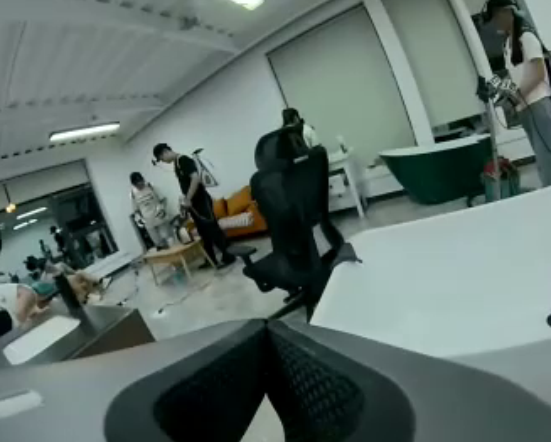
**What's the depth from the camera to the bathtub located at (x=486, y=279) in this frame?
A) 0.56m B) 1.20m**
A

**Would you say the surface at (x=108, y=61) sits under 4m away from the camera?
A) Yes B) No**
A

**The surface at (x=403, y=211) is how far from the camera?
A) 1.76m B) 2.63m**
B

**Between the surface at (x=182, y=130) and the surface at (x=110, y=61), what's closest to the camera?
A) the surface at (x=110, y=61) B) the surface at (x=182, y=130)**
A

